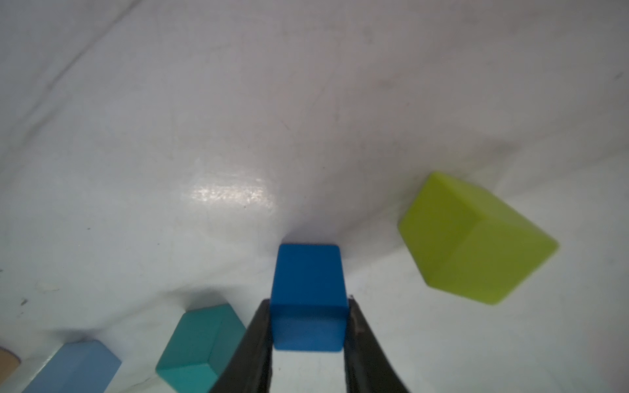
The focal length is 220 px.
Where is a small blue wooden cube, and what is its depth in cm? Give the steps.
Position in the image: (309, 296)
Endpoints: (270, 296), (347, 298)
Size in pixels = √((347 - 270)² + (298 - 296)²) = 77 px
Real size ≈ 2.9 cm
Distance = focal length × real size / size in pixels = 220 × 2.9 / 77 = 8.3 cm
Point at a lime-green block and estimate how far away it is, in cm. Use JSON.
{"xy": [477, 247], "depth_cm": 7.0}
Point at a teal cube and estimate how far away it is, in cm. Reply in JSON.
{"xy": [208, 333], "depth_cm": 11.8}
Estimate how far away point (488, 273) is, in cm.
7.4
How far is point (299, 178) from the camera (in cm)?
9.3
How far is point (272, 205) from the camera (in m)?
0.099
